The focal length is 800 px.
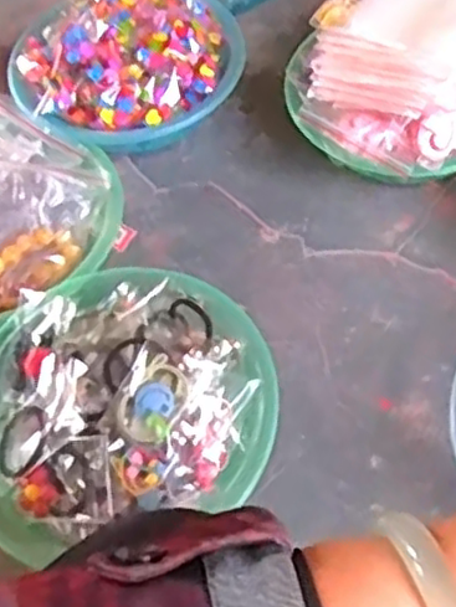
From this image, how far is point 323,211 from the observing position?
2.585 feet

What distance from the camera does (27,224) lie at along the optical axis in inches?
29.08

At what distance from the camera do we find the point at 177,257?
30.78 inches

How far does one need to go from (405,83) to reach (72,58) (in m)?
0.330

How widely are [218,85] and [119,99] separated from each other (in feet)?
0.332

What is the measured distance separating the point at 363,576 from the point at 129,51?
61.9 centimetres

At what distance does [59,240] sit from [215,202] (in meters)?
0.162

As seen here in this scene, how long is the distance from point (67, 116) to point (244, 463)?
1.314 ft

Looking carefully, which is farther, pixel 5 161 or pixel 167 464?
pixel 5 161

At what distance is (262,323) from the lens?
0.728 m

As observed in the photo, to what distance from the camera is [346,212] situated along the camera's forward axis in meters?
0.785

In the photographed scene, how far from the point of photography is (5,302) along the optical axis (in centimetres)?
70.7

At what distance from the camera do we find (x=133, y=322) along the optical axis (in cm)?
65.0

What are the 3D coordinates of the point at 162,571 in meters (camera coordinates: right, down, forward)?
(-0.022, 0.092, 0.290)

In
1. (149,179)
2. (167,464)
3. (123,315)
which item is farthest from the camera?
(149,179)

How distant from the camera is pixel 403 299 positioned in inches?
28.64

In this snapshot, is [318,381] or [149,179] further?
[149,179]

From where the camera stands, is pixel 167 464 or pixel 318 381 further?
pixel 318 381

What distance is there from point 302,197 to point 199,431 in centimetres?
28.8

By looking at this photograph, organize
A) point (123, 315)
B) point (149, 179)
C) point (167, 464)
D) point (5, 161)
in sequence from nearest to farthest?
1. point (167, 464)
2. point (123, 315)
3. point (5, 161)
4. point (149, 179)

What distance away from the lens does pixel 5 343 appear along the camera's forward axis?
0.669m

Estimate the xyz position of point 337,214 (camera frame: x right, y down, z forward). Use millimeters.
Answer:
(108, -88, 785)

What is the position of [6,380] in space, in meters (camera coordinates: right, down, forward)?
(-0.175, 0.060, 0.665)
